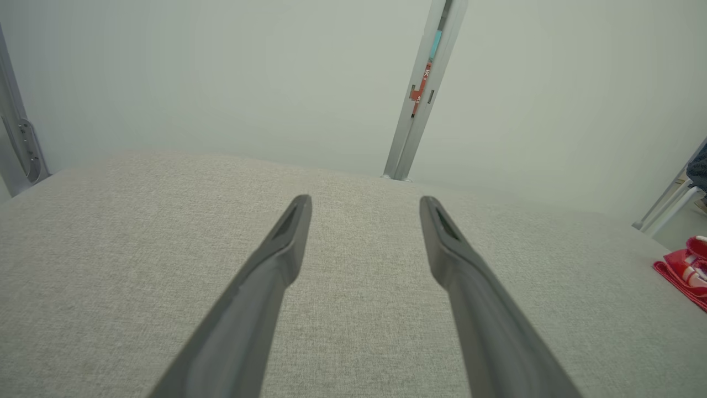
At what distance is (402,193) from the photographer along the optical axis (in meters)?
0.442

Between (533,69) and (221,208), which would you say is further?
(533,69)

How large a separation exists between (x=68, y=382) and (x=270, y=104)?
645 millimetres

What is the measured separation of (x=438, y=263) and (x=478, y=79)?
0.745 metres

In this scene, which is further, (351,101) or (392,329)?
(351,101)

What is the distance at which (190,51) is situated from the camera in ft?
2.055

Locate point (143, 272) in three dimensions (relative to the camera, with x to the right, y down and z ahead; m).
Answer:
(-0.178, 0.071, 0.221)

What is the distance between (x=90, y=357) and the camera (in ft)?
0.531

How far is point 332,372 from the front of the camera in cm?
18.7

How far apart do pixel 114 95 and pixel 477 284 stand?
0.914m

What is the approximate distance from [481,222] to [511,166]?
53.4 cm

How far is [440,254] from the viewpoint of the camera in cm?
8.3

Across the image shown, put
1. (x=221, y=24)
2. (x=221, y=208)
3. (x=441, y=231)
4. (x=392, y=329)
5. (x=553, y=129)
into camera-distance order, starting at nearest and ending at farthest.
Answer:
(x=441, y=231)
(x=392, y=329)
(x=221, y=208)
(x=221, y=24)
(x=553, y=129)

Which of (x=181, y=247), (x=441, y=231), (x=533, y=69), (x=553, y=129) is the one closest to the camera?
(x=441, y=231)

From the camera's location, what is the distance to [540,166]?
0.832 meters

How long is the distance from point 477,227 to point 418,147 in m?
0.432

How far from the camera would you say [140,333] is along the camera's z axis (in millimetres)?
181

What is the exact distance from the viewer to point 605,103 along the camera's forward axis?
2.437 feet

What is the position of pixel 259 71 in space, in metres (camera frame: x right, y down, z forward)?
(-0.231, -0.291, 0.656)

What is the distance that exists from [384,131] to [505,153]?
0.379m

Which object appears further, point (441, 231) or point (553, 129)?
point (553, 129)

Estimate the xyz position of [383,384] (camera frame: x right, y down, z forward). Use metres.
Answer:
(0.021, 0.138, 0.186)

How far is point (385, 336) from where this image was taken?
0.215m
